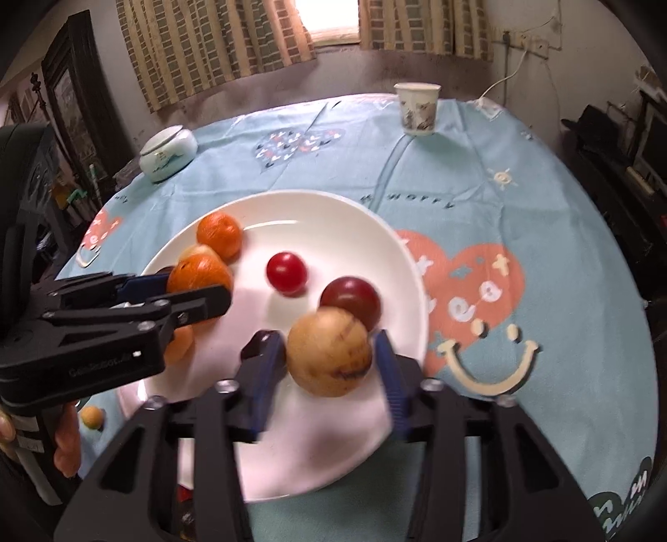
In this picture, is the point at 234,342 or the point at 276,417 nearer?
the point at 276,417

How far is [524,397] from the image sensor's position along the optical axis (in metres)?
0.119

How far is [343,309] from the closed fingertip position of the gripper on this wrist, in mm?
25

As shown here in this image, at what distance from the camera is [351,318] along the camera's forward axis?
103 mm

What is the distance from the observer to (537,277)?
16.6cm

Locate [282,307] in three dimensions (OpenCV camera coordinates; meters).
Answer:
(-0.038, 0.027, 0.194)

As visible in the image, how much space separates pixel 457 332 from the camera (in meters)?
0.162

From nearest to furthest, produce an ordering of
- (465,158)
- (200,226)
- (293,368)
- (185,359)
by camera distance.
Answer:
1. (293,368)
2. (185,359)
3. (200,226)
4. (465,158)

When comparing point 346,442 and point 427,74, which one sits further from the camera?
point 427,74

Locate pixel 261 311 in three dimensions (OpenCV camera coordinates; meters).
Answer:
(-0.054, 0.031, 0.195)

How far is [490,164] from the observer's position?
0.266 metres

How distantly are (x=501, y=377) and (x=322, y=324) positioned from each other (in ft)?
0.438

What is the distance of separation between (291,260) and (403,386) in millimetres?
129

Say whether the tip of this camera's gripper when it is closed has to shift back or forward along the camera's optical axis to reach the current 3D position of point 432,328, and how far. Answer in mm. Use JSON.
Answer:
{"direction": "forward", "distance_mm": 39}

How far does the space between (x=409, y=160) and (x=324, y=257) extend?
0.632ft

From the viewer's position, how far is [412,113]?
12.81 inches

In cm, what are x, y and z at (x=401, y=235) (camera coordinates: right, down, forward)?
(6.4, -3.4, 22.5)

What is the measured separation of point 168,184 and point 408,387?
20.42 inches

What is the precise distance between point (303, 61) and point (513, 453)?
110.1cm

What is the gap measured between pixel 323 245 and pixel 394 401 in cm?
16.2

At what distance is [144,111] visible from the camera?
0.951 m

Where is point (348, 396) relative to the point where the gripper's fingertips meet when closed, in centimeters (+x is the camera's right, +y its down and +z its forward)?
(1.0, 4.0, 1.6)

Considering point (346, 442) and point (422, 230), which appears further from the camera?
point (422, 230)

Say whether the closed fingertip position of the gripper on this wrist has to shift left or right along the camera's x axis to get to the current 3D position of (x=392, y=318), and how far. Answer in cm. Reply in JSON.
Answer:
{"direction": "right", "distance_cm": 4.0}

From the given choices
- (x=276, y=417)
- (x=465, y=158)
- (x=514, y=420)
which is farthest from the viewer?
(x=465, y=158)

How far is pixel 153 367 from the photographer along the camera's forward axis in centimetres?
7.2

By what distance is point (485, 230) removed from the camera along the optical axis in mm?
207
